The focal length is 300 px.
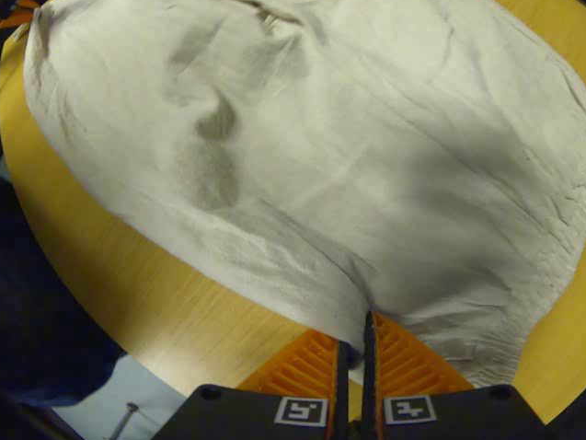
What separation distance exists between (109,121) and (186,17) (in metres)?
0.104

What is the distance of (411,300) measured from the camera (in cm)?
14.2

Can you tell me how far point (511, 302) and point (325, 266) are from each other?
119 millimetres

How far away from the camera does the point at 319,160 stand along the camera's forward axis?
0.148m

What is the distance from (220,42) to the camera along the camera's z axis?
15.5cm

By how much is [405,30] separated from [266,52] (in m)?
0.097

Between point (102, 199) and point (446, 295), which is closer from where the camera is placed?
point (446, 295)

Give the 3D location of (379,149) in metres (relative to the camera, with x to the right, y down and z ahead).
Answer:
(0.045, -0.042, 0.145)

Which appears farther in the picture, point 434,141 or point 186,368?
point 186,368

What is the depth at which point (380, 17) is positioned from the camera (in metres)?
0.157

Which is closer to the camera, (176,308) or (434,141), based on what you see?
(434,141)

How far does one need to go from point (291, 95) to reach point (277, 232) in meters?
0.085

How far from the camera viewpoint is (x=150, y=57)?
0.162 meters

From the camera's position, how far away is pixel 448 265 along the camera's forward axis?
0.456 feet

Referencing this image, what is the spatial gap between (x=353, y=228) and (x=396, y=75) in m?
0.104

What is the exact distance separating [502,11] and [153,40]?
0.315 metres

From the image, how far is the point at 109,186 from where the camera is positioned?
168mm

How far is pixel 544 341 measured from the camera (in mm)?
151

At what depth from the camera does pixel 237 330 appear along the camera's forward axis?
0.182 meters

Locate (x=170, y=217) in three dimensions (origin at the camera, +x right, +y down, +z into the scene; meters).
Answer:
(-0.070, 0.000, 0.157)

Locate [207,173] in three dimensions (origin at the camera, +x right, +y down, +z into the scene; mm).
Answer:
(-46, -26, 149)
